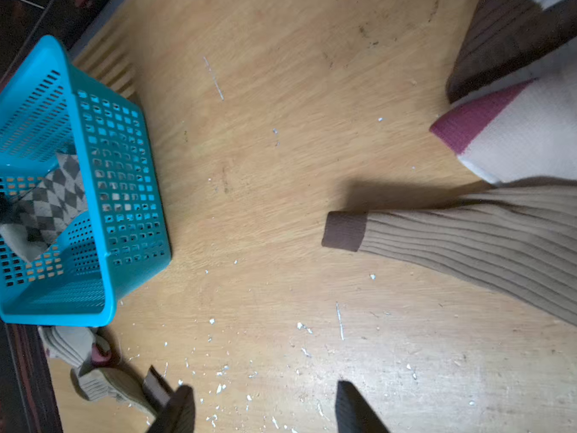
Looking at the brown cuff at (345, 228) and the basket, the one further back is the basket.
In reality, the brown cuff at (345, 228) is 2.8 centimeters wide.
